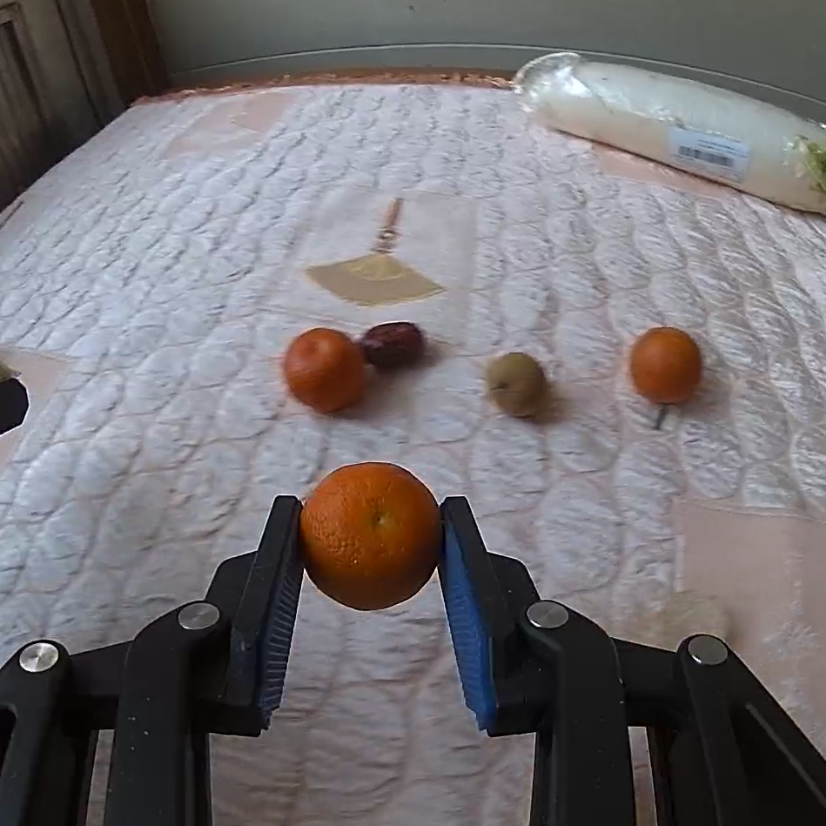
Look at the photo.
Query: Which of the two, the orange at (x=324, y=369) or the long wrapped white radish at (x=696, y=144), is further from the camera?
Result: The long wrapped white radish.
Query: Give me the width of the brownish small fruit at (x=516, y=385), please.
Result: Roughly 25 mm.
Query: How far does the long wrapped white radish at (x=696, y=144) sit from the brownish small fruit at (x=516, y=385)?
Result: Roughly 255 mm.
Query: Looking at this photo, is the dark red date at (x=394, y=343) or the brownish small fruit at (x=516, y=385) farther from where the picture was taken?
Result: The dark red date.
Query: How far apart, point to point, are the dark red date at (x=394, y=343) and the orange at (x=324, y=369)?
Result: Roughly 37 mm.
